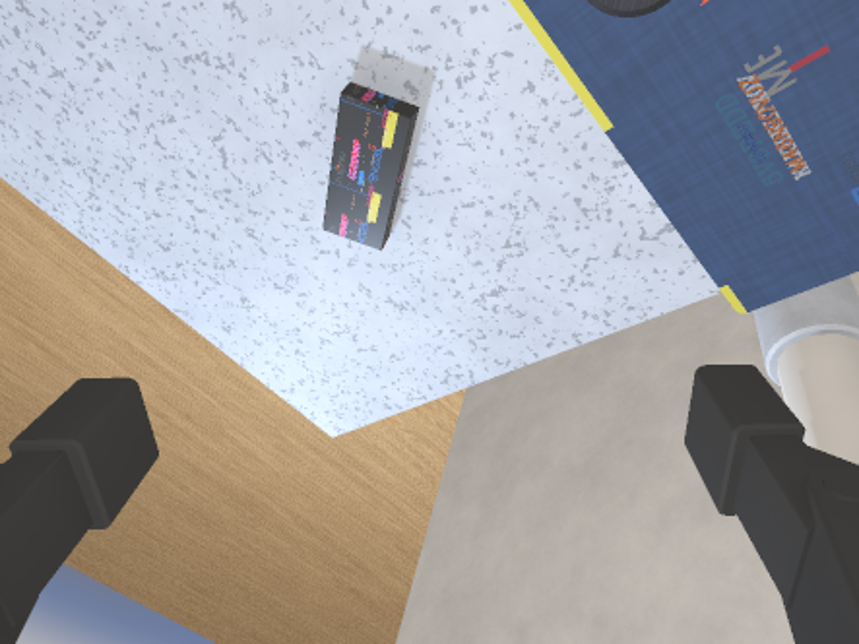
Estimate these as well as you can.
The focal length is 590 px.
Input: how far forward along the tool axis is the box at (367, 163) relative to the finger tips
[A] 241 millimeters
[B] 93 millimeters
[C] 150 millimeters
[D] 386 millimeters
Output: D
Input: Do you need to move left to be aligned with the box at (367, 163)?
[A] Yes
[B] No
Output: A
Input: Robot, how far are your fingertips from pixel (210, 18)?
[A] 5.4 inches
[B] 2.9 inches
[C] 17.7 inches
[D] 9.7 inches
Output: C
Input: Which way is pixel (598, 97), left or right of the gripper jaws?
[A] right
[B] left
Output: A
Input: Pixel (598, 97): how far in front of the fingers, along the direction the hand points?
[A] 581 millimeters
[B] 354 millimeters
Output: B
